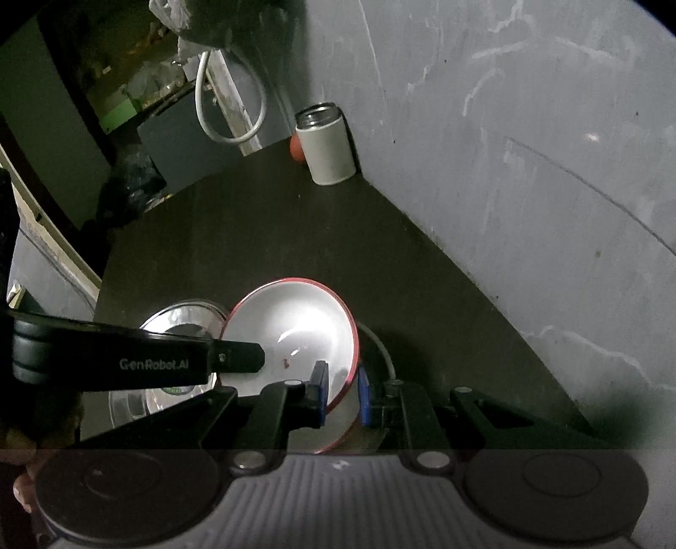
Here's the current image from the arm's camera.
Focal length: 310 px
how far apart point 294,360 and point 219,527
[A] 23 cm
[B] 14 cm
B

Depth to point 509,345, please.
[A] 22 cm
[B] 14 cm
A

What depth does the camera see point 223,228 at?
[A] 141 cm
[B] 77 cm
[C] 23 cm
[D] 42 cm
D

